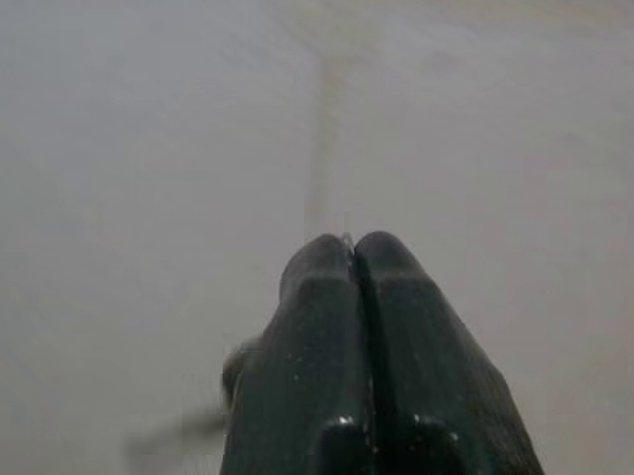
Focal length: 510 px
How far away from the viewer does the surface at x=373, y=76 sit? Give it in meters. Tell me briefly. Looks like 0.291m.
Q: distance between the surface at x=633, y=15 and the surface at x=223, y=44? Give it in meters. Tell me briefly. About 0.216m, straight-line.
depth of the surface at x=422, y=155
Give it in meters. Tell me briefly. Looks like 0.310m.
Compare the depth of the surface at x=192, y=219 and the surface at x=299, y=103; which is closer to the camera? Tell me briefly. That would be the surface at x=299, y=103.
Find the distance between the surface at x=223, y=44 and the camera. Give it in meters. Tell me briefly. Its depth is about 0.294m.
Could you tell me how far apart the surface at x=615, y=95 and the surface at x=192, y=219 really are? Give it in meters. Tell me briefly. Around 0.270m, point to point.
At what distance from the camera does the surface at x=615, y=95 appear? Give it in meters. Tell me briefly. Maybe 0.278m.
